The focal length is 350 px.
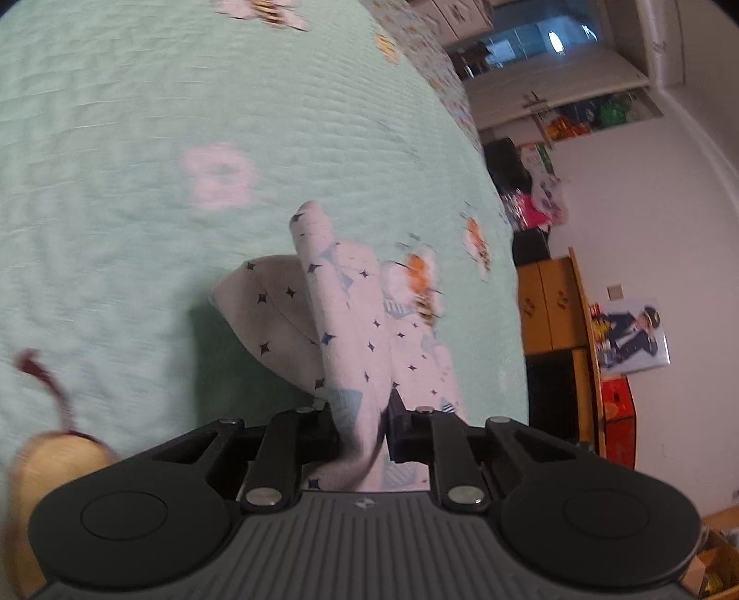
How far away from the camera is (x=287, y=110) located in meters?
0.236

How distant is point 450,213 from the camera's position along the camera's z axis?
1.707ft

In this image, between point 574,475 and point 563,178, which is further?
point 563,178

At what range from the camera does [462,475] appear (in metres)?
0.070

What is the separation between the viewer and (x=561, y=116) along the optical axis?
203.6cm

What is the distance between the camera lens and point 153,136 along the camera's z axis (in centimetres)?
13.7

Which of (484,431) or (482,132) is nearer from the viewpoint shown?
(484,431)

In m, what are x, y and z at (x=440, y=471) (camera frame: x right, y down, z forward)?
(0.018, 0.036, 0.072)

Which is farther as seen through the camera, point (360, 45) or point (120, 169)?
point (360, 45)

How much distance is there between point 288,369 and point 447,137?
68.8 centimetres

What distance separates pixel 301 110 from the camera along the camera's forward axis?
0.822 feet

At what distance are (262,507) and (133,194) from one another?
145 mm

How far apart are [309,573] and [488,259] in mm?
693

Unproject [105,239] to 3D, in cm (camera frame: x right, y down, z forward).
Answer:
(-11.0, -3.2, 11.4)

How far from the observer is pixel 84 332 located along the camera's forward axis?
100mm

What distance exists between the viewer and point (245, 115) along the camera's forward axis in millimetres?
196

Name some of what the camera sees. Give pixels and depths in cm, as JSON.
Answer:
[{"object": "mint quilted bed cover", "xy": [138, 138], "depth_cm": 13.0}]

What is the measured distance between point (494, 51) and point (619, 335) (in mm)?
4109
